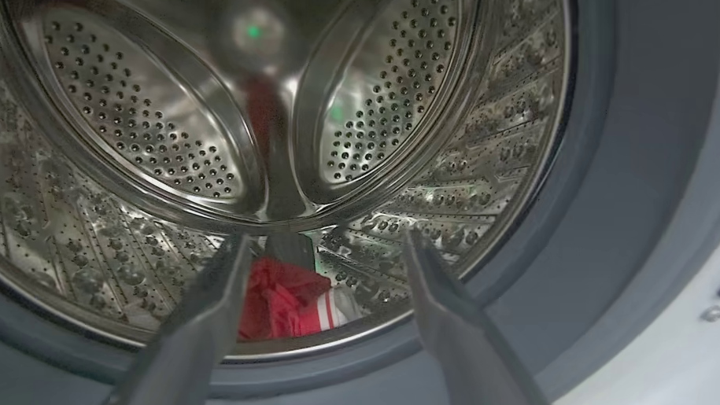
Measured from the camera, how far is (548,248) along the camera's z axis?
0.222 m

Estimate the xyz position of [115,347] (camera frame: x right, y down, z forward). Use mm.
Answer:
(-149, 89, 222)

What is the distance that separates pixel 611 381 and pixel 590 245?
0.242ft

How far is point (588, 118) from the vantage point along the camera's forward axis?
0.654 feet

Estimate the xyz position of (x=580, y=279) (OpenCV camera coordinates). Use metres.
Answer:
(0.107, 0.038, 0.195)

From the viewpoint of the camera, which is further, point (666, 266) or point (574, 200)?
point (574, 200)

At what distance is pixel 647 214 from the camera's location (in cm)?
16.3

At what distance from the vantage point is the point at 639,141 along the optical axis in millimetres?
166

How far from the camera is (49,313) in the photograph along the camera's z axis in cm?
20.5

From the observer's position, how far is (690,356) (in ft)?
0.640

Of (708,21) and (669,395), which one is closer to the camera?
(708,21)

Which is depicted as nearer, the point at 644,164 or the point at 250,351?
the point at 644,164

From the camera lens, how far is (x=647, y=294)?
0.161 metres

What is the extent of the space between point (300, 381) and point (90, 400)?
122mm

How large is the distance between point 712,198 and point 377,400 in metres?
0.194

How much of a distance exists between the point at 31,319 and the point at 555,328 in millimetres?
280

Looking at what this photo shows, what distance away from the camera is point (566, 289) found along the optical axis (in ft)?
0.660

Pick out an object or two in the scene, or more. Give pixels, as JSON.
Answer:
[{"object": "drum", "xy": [147, 104]}, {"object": "clothes", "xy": [286, 306]}, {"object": "rubber ring", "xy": [621, 144]}]
